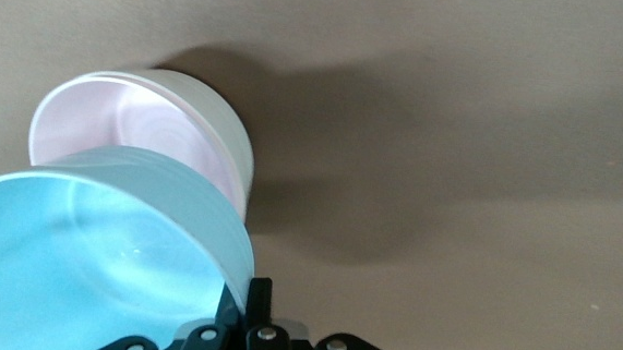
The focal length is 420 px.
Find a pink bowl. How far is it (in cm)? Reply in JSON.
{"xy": [132, 128], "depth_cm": 24.7}
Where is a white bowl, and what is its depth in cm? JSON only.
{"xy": [226, 141], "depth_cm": 20.0}
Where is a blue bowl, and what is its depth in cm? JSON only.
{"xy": [87, 269], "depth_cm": 19.1}
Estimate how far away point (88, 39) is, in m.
0.25
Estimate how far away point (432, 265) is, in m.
0.25
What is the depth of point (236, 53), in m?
0.23
